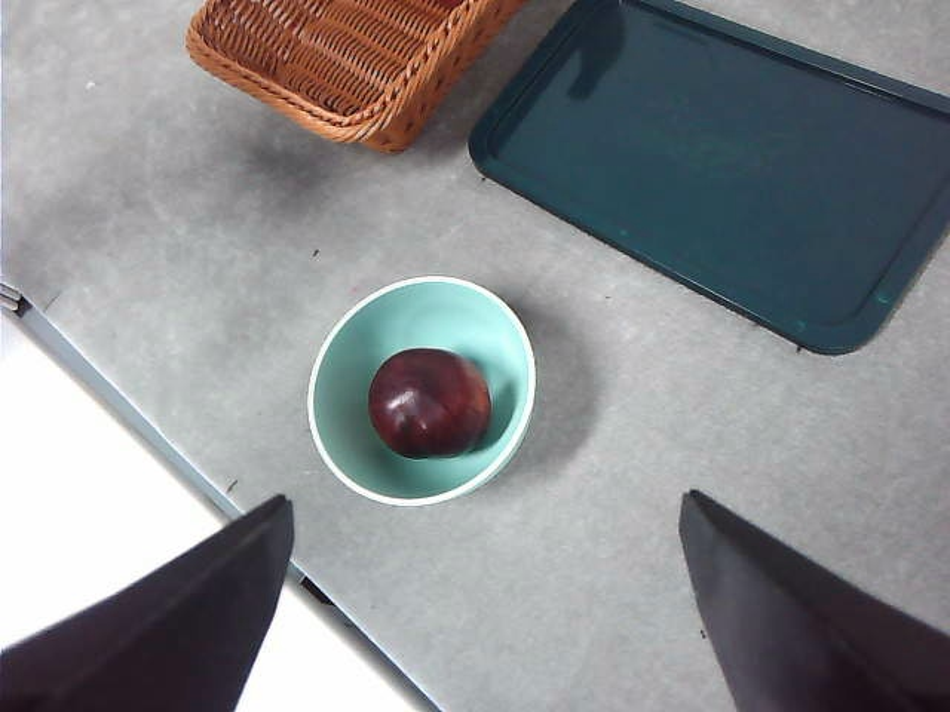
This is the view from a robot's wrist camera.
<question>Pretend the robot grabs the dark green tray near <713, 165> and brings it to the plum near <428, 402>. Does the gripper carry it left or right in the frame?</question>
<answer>Left.</answer>
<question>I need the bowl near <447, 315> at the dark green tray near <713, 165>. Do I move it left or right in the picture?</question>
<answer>Right.</answer>
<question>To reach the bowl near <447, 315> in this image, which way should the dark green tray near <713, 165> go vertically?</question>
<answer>Down.</answer>
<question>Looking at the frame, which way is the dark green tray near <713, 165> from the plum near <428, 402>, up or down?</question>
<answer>Up.</answer>
